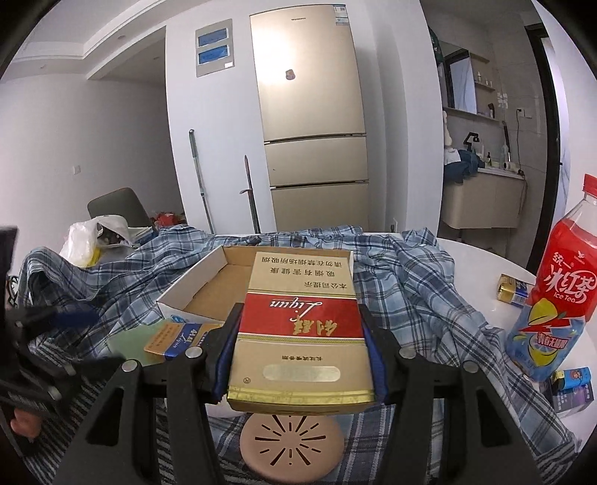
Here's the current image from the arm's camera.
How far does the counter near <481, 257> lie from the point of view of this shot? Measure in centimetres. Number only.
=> 35.3
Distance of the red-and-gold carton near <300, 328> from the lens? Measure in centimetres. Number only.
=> 9.2
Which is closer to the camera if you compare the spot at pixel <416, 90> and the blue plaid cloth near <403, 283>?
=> blue plaid cloth near <403, 283>
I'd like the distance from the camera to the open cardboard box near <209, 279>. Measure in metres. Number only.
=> 0.375
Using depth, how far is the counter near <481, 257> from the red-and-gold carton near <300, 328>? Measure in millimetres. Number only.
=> 453
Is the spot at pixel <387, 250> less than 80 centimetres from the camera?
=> yes
